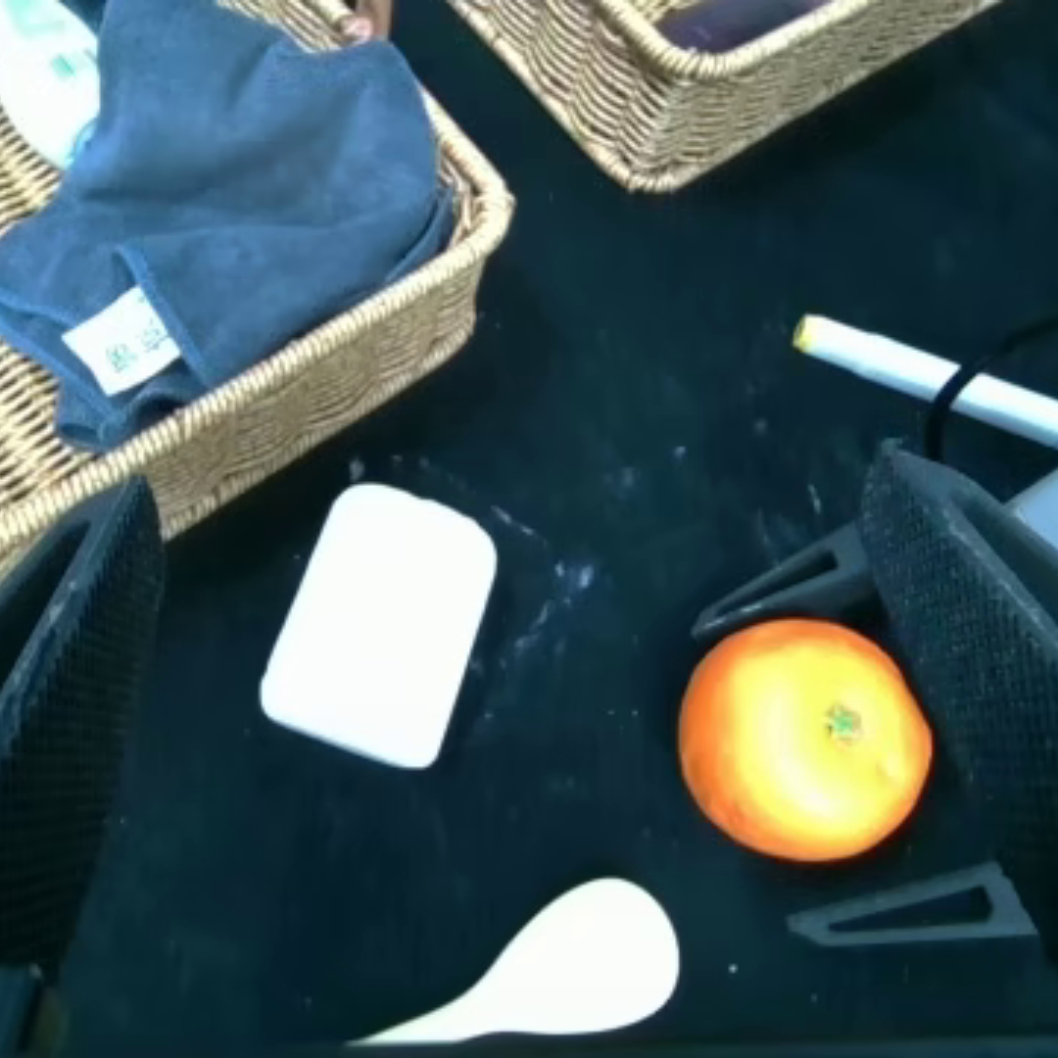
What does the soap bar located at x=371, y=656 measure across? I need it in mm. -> 57 mm
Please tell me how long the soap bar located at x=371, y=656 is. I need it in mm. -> 85 mm
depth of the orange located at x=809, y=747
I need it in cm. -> 27.7 cm
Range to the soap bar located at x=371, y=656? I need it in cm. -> 30.1 cm
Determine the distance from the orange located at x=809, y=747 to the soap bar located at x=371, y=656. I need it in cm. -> 13.4 cm
